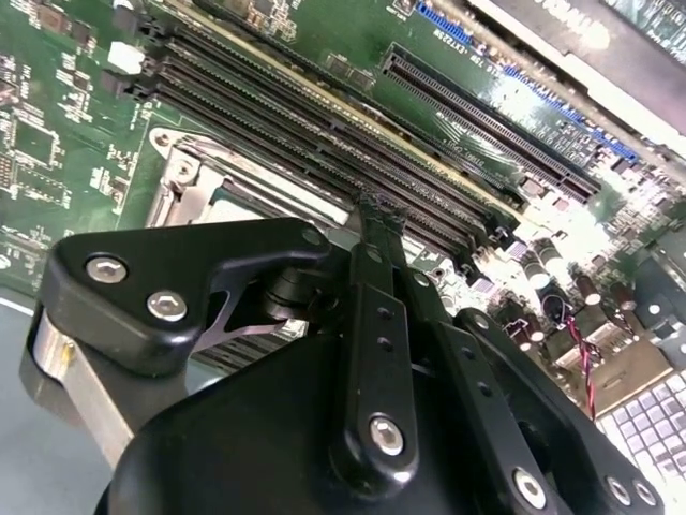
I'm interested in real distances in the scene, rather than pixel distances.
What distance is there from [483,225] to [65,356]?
0.144 metres

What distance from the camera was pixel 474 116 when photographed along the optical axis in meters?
0.140

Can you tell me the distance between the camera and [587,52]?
0.073 meters

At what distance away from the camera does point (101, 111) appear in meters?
0.157

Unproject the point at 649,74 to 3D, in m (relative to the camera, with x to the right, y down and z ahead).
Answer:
(0.054, -0.031, 0.073)

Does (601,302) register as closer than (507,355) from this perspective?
No

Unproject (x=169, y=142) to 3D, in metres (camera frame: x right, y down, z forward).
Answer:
(-0.065, -0.043, 0.160)

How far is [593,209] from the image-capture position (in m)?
0.166

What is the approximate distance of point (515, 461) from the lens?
0.067 m

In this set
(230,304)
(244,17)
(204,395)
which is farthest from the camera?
(244,17)

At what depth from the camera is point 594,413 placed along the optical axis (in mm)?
164

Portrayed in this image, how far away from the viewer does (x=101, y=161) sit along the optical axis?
169mm

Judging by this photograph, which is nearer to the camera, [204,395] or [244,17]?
[204,395]

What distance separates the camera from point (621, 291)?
18.1 cm

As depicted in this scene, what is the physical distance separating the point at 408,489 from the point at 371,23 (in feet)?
0.427

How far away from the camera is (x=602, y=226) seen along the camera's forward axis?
0.555 ft

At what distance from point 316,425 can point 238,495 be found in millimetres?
18

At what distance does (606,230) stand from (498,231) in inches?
1.95

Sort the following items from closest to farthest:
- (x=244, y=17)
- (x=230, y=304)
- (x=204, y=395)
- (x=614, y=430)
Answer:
1. (x=204, y=395)
2. (x=230, y=304)
3. (x=244, y=17)
4. (x=614, y=430)

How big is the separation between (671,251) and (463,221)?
82 mm

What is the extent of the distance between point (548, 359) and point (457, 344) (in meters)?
0.130

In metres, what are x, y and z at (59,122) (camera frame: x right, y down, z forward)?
(-0.108, -0.051, 0.161)

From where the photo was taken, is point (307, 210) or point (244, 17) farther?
point (307, 210)
